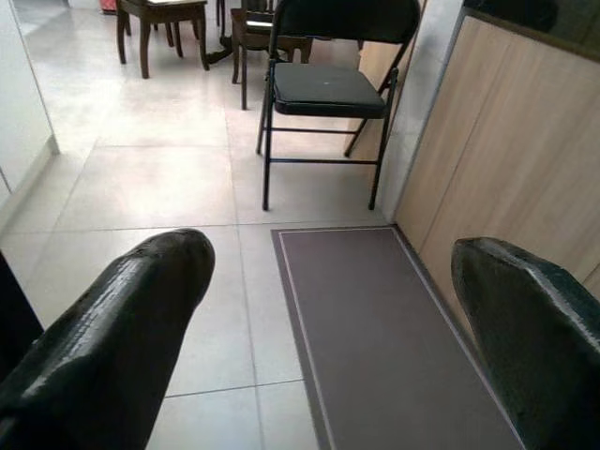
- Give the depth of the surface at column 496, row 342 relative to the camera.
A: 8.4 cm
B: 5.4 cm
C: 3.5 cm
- A: 8.4 cm
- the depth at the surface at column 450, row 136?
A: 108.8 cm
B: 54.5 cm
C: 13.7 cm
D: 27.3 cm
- A: 108.8 cm
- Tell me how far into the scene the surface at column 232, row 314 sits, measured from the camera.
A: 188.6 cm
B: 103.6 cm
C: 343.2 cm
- B: 103.6 cm
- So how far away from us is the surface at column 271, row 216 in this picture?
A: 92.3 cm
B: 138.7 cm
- B: 138.7 cm
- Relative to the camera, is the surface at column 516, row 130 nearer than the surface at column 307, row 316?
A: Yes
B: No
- A: Yes
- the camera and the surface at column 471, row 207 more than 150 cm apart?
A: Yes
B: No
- B: No
